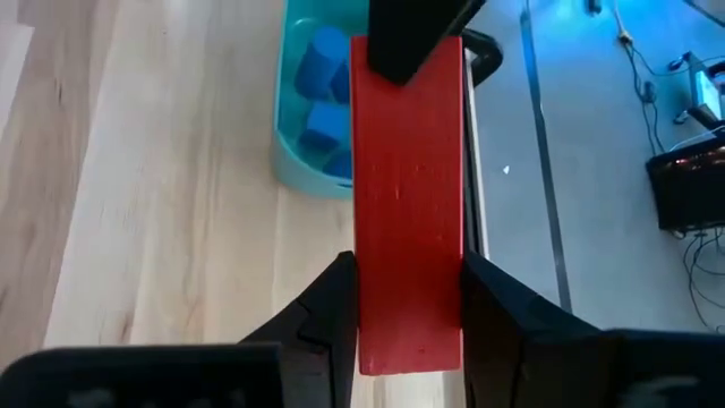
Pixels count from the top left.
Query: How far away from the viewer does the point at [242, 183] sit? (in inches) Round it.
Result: ~12 in
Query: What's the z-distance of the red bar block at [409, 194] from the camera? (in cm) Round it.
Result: ~9 cm
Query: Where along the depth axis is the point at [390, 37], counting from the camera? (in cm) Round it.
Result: ~8 cm
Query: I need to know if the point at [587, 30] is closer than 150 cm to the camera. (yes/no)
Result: no
